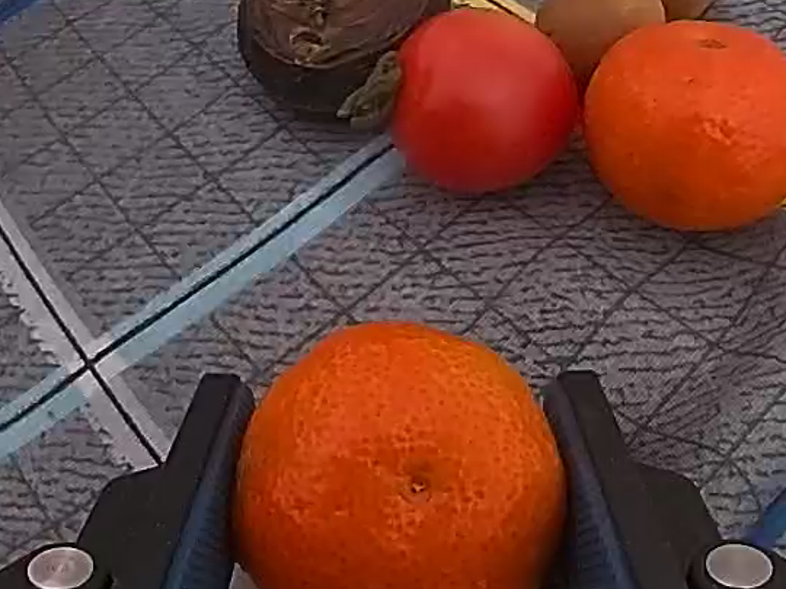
Question: What width must the gripper clear to close on the red fruit at (483, 114)? [meters] Answer in JSON.
Answer: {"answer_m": 0.029}

Question: For this image, determine the depth of the larger orange fruit at (395, 514). [meters] Answer in JSON.
Answer: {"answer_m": 0.089}

